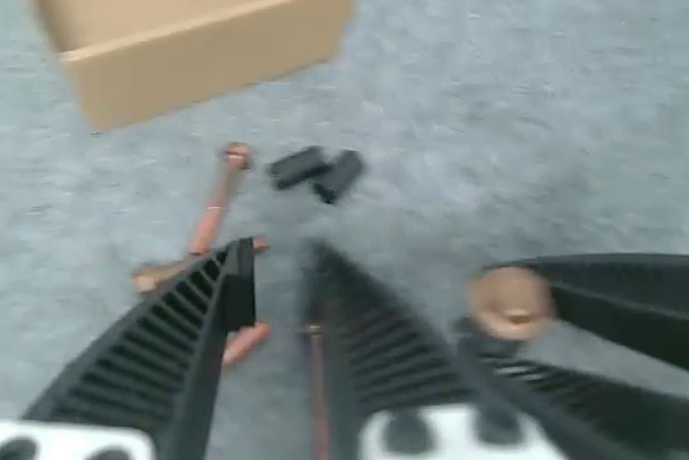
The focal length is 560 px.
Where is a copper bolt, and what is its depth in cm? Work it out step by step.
Pixel: (510, 297)
Edge pixels: (470, 304), (551, 304)
Apparent span = 551 - 470 = 81 px
True span ≈ 2.1 cm
Depth = focal length * true span / apparent span = 560 * 2.1 / 81 = 14.5 cm
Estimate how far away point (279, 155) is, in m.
0.363
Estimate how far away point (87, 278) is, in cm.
30.6
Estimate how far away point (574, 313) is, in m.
0.158
